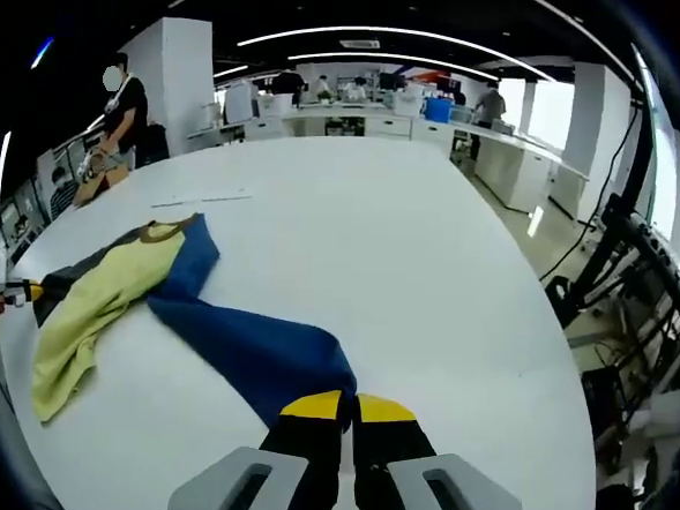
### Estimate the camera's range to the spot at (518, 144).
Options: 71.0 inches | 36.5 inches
71.0 inches

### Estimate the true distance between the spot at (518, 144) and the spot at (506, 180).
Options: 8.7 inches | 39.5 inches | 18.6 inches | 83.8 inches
18.6 inches

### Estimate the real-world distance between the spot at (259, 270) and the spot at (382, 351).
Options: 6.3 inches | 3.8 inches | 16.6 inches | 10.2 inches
6.3 inches

